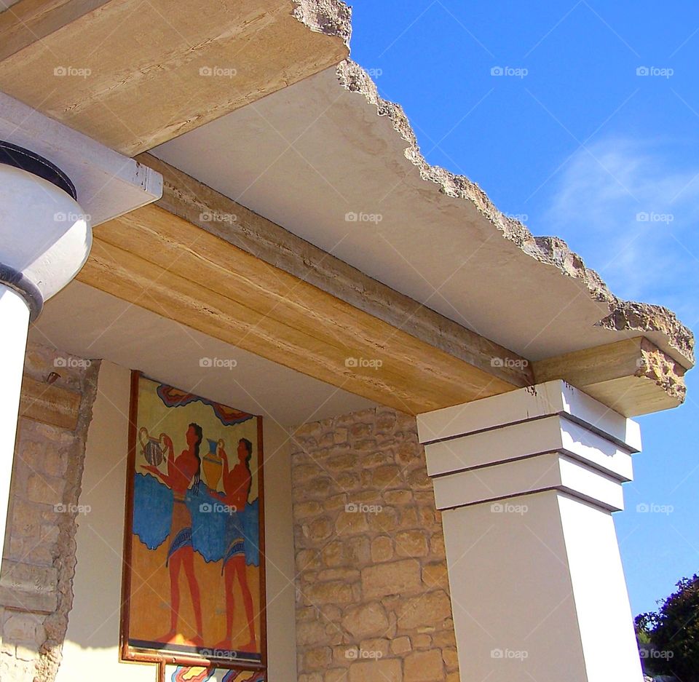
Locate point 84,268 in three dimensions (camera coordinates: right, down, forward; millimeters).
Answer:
(-934, -257, 3094)

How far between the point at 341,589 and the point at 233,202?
2.98 m

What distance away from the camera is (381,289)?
386cm

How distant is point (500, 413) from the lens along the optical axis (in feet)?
14.6

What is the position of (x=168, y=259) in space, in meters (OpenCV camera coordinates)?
(-0.64, -0.29, 3.12)

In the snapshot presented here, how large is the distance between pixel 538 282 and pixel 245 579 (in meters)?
2.61

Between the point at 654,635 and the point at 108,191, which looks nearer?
the point at 108,191

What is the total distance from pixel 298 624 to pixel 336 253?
111 inches

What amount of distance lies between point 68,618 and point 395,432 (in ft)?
7.34

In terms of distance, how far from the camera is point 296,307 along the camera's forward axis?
356cm

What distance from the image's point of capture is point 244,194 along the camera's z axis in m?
3.20

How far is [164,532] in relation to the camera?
15.8 feet

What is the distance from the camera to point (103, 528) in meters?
4.51

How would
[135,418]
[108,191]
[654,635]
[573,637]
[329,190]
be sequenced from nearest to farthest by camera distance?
[108,191], [329,190], [573,637], [135,418], [654,635]

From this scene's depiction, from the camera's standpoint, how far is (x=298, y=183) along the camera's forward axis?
3135 millimetres

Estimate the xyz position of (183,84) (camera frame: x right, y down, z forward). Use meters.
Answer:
(-0.44, -0.68, 2.33)

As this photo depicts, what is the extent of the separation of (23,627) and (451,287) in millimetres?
2477

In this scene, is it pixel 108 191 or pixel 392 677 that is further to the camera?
pixel 392 677

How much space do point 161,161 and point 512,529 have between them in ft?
8.04

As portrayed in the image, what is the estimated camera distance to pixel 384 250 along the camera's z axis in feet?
11.8

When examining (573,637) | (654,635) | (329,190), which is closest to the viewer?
(329,190)

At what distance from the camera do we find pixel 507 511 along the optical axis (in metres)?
4.30
